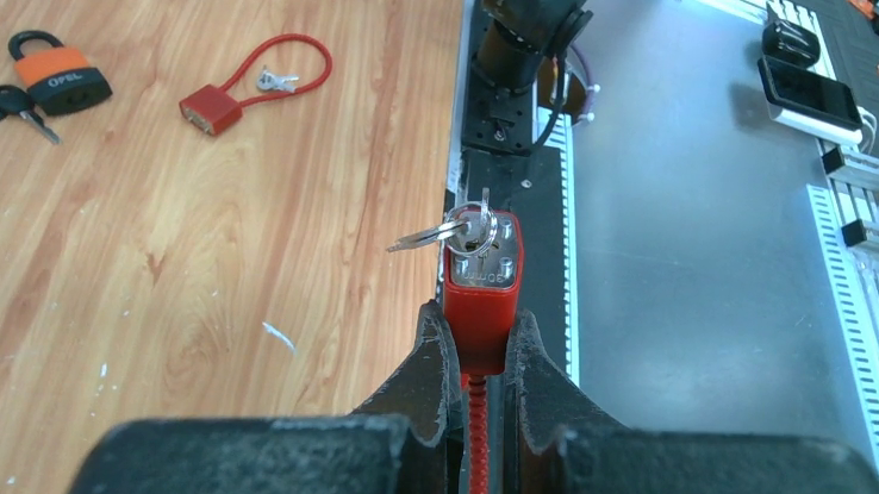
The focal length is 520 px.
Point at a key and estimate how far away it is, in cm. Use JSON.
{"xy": [8, 95], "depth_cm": 36.1}
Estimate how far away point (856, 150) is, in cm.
68.2
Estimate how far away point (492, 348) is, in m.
0.106
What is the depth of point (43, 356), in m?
0.318
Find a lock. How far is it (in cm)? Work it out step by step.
Position in the image: (66, 83)
Endpoints: (15, 34), (88, 107)
Size in the image = sqrt((88 - 15)^2 + (107 - 34)^2) = 103 px
True size: about 7.6 cm
Distance = focal length * true size / size in the image = 520 * 7.6 / 103 = 38.4 cm
